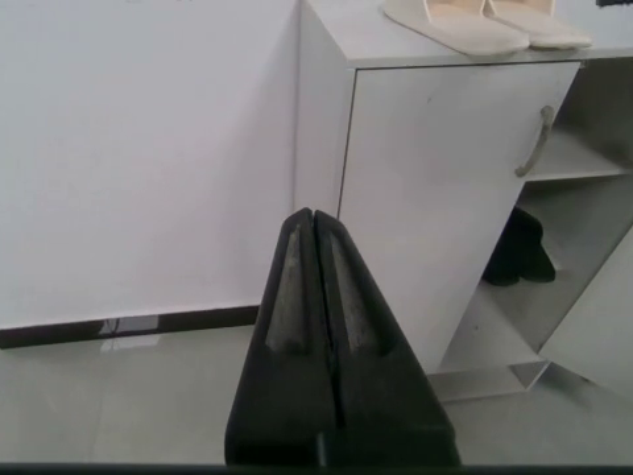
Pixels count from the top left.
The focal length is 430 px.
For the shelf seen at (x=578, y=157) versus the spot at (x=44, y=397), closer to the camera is the shelf seen at (x=578, y=157).
